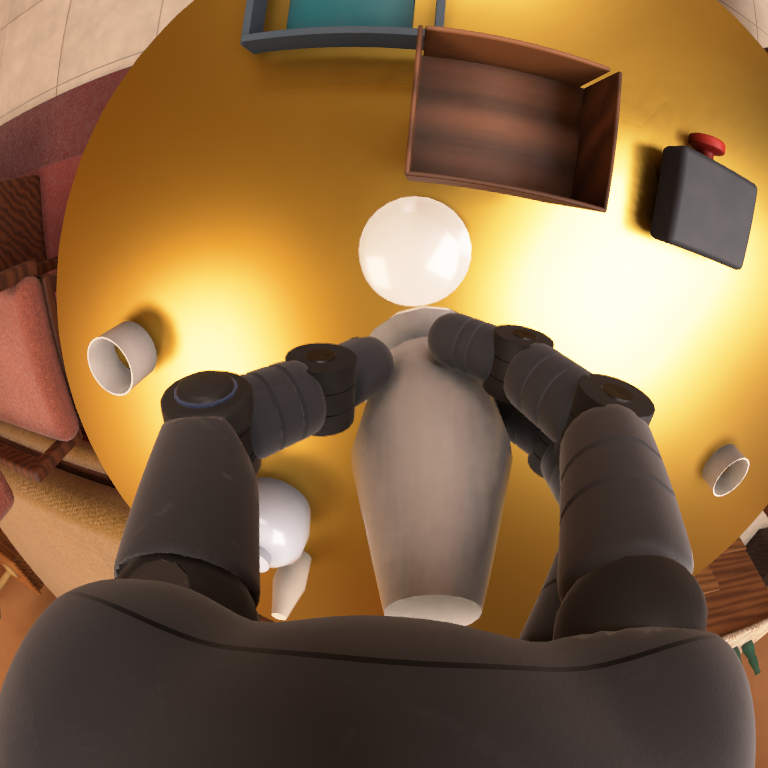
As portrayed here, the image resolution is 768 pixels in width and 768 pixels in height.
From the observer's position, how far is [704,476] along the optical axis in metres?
0.490

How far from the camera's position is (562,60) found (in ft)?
0.533

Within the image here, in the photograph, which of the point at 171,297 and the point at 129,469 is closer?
the point at 171,297

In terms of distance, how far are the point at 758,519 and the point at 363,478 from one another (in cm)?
319.3

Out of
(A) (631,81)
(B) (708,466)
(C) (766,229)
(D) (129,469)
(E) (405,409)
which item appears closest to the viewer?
(E) (405,409)

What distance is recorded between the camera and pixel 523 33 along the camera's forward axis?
0.820ft

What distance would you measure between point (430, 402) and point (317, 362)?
38 millimetres

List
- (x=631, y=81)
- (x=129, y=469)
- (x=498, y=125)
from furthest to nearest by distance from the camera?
(x=129, y=469)
(x=631, y=81)
(x=498, y=125)

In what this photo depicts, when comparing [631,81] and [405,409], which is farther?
[631,81]

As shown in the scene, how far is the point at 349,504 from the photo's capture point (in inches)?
22.26

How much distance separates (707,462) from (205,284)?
32.10 inches

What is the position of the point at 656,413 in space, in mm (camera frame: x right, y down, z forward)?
(389, 42, 447)

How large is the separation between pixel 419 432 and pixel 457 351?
0.110 feet

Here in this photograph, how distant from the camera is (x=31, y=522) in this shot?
1312 mm

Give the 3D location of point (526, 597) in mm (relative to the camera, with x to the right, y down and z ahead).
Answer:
(302, 453, 682)

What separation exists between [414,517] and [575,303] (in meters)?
0.381

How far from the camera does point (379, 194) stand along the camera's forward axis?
0.353 m

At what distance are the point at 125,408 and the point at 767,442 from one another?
1.150 meters

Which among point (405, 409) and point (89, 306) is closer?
point (405, 409)

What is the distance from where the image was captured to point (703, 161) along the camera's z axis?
0.243 meters

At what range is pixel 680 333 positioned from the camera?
0.388m

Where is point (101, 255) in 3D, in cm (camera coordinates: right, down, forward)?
(-38.1, -17.3, 39.5)

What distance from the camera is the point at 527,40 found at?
9.99 inches
